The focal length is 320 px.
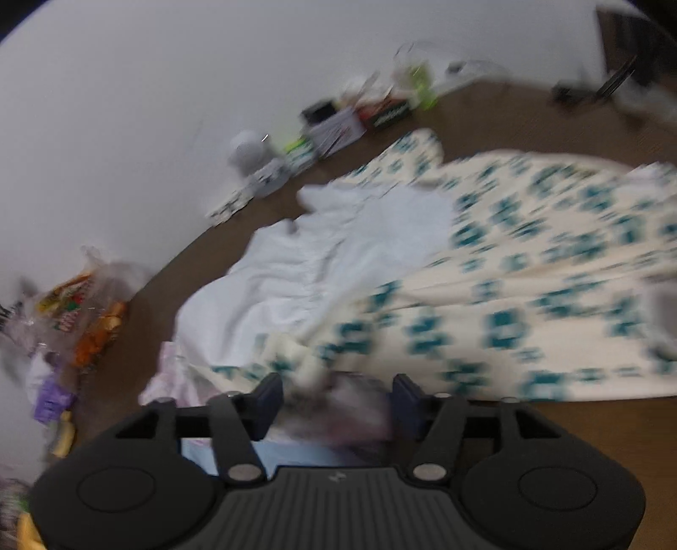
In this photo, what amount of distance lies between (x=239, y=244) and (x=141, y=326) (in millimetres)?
245

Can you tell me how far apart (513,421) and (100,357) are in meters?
0.732

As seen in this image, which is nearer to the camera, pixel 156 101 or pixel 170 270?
pixel 156 101

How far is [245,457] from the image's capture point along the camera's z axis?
0.068 meters

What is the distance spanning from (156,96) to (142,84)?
0.042 meters

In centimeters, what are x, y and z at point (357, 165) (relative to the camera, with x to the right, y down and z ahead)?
(2.7, -23.5, 47.7)

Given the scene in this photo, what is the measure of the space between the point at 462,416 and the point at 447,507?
0.042 m

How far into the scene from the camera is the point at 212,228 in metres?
0.622

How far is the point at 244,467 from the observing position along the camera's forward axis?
6.4 centimetres

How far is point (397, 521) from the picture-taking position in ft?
0.155

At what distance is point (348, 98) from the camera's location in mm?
527

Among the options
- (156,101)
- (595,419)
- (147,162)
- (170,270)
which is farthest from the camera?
(170,270)

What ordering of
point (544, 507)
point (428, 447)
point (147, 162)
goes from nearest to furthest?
point (544, 507), point (428, 447), point (147, 162)

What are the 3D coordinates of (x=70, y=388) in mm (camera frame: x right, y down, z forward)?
(-575, 161, 490)

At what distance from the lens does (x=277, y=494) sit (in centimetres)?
5.4

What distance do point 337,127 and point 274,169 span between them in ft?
0.471

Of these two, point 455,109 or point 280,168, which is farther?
point 280,168

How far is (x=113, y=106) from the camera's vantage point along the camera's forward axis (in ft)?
1.316

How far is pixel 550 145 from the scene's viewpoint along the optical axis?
0.302 m

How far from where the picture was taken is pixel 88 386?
0.496m

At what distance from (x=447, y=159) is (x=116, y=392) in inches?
23.70

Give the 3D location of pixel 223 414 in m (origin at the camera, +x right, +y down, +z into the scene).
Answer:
(-0.035, 0.031, 0.089)

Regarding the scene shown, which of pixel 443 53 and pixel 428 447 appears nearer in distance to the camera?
pixel 428 447
